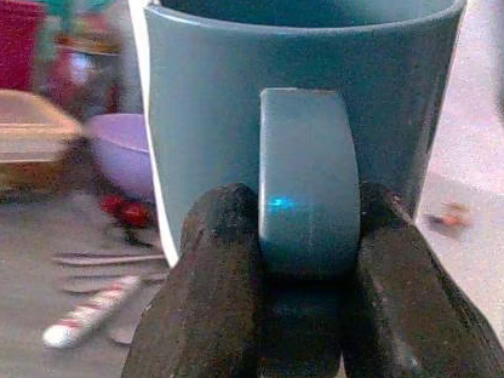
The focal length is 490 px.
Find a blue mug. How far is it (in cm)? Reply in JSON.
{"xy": [342, 46], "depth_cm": 8.8}
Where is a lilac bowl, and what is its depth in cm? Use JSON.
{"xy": [124, 165], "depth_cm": 42.4}
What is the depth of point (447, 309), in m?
0.062
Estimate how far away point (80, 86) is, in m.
0.570
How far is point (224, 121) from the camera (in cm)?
9.8
